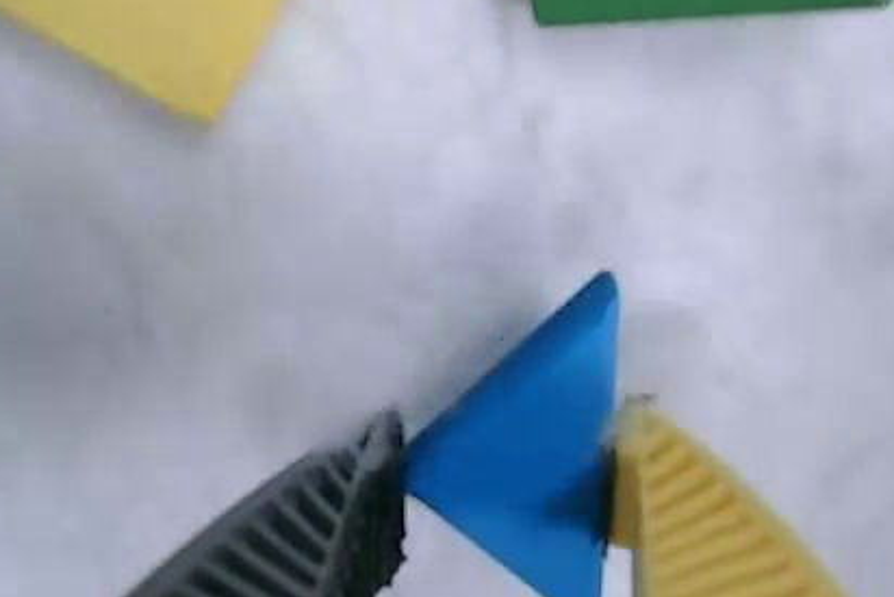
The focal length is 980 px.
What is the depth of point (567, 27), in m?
0.10
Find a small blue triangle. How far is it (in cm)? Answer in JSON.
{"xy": [508, 465], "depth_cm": 11.5}
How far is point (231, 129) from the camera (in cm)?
10.9
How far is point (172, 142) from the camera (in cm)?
11.0
